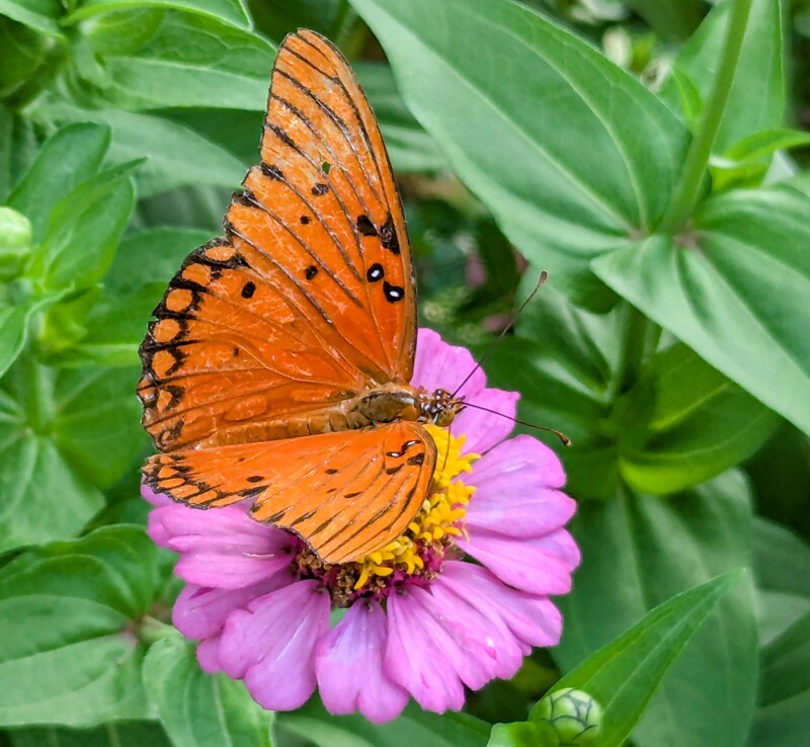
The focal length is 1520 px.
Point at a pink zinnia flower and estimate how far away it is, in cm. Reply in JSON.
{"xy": [398, 587], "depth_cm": 19.4}
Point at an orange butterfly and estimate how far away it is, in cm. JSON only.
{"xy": [300, 334], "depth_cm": 20.2}
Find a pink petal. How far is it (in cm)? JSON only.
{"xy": [220, 545], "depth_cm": 18.8}
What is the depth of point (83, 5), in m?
0.22
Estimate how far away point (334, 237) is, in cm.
19.5
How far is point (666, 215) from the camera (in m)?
0.23
